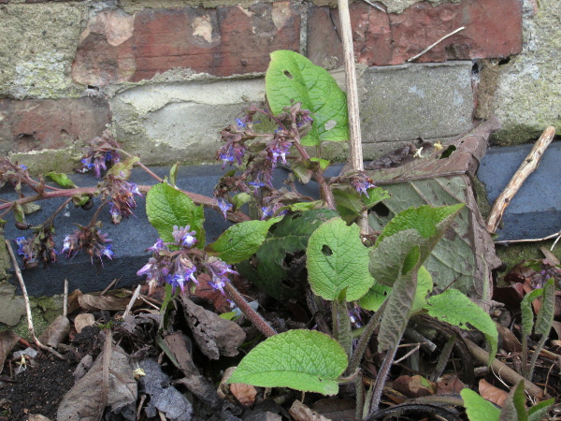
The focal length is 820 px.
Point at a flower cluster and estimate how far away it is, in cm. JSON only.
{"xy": [182, 263], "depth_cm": 91.4}
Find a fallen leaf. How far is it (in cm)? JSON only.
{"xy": [191, 370], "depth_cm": 97.8}
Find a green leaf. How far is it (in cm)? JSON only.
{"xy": [294, 363], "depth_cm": 86.9}
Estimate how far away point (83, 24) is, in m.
1.283
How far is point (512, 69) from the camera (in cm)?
137.9
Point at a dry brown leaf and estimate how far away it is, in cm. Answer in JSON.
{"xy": [212, 331], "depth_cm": 99.6}
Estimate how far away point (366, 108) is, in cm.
137.4
